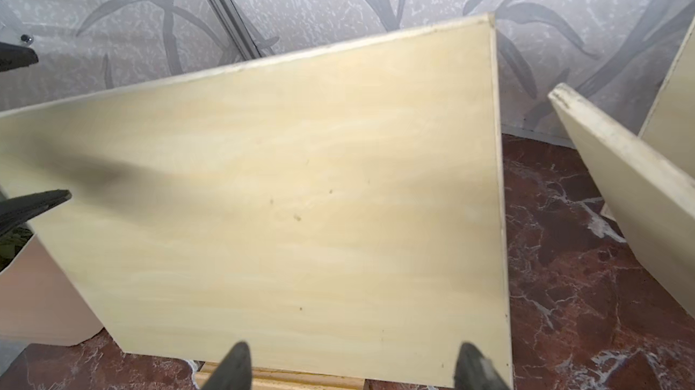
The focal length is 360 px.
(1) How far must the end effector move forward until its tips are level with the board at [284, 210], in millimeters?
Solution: 137 millimetres
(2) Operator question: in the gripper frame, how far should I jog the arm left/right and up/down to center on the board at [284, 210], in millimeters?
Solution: 45 millimetres left, then 53 millimetres down
